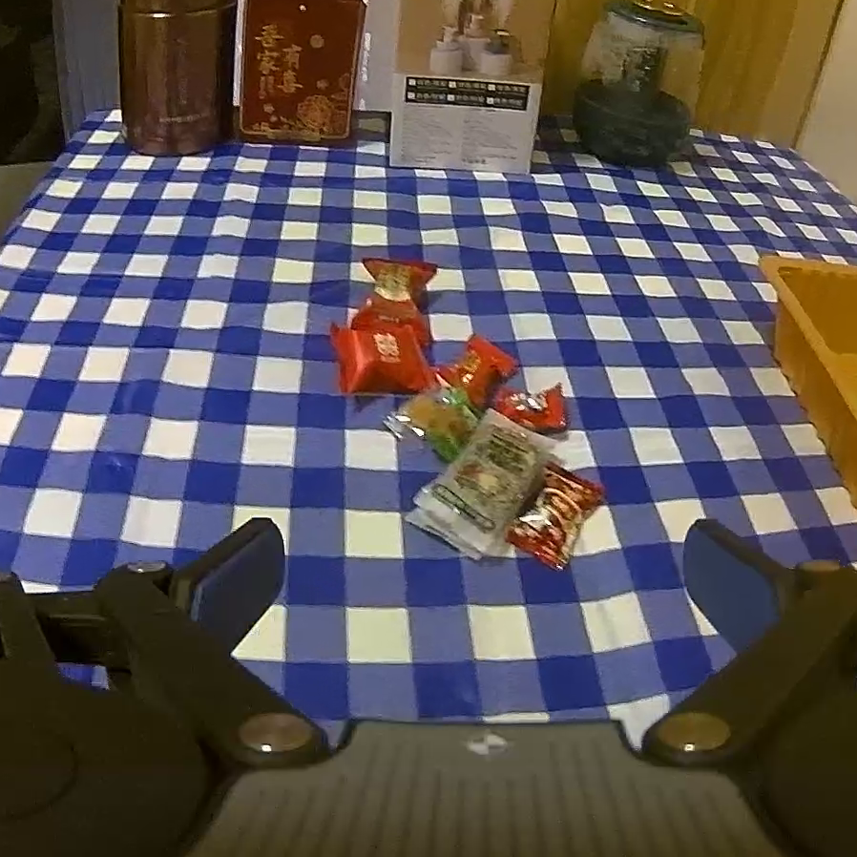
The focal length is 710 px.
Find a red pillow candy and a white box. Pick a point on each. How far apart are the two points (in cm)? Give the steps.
Red pillow candy: pixel (379, 360), depth ≈ 39.8 cm
White box: pixel (474, 20), depth ≈ 55.6 cm
Gap in the image plane ≈ 29.0 cm
Depth gap = 55.6 - 39.8 = 15.8 cm
Distance = sqrt(gap in the image plane^2 + depth gap^2) = sqrt(29.0^2 + 15.8^2) = 33.0 cm
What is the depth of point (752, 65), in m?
0.773
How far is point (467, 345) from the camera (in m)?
0.441
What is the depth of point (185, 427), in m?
0.365
